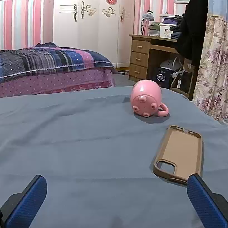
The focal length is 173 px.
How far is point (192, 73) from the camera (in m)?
1.828
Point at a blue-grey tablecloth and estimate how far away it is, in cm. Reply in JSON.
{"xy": [71, 151], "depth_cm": 28.0}
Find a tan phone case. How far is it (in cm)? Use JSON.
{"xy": [180, 155], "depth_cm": 28.2}
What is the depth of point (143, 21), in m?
2.620
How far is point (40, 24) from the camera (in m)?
2.450
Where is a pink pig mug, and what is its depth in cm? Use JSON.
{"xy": [146, 98], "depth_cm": 38.2}
